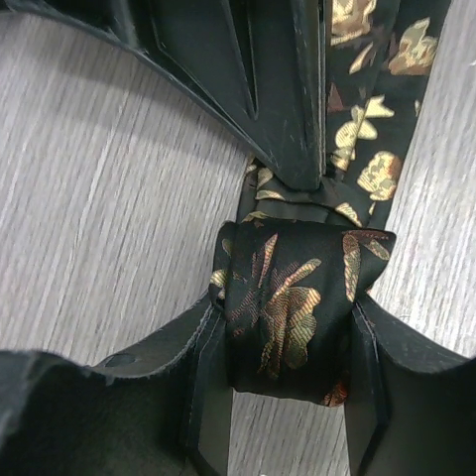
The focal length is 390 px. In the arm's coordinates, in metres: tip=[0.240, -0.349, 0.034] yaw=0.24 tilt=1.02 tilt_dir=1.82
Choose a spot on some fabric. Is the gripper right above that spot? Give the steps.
Fabric: at (289, 280)
Going straight down, the gripper lands at: (288, 287)
Gap right in the image ~ 0.001 m
Gap up in the image ~ 0.002 m
Image right, in the arm's axes = (cos(yaw), sin(yaw)) = (cos(0.24), sin(0.24)) = (0.971, 0.238)
Image up, in the arm's axes = (-sin(yaw), cos(yaw)) = (-0.238, 0.971)
Move = gap right * image right + gap up * image up = 0.001 * (0.971, 0.238) + 0.002 * (-0.238, 0.971) = (0.000, 0.002) m
Target = tip + move = (0.240, -0.349) + (0.000, 0.002) = (0.240, -0.347) m
Length of the move = sqrt(0.000**2 + 0.002**2) = 0.002 m
Lined up (within 0.02 m)? 0.002 < 0.02, so yes
